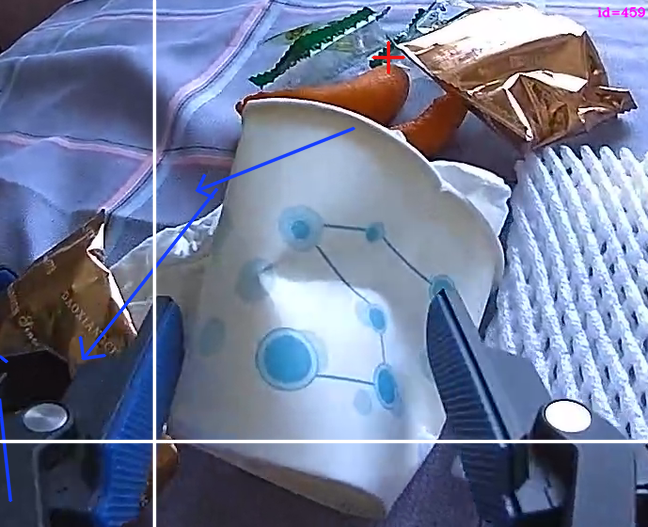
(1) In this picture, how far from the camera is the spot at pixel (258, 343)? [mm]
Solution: Approximately 106 millimetres
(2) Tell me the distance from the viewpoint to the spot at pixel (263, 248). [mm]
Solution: Approximately 114 millimetres
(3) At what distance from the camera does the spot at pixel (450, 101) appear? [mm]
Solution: Approximately 211 millimetres
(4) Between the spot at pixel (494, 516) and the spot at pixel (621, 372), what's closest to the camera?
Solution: The spot at pixel (494, 516)
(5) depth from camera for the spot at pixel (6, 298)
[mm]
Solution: Approximately 176 millimetres
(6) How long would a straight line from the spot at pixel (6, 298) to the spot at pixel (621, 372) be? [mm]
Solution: Approximately 186 millimetres
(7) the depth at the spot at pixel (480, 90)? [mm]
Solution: Approximately 184 millimetres
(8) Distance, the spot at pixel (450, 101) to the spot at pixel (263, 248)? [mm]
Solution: Approximately 128 millimetres
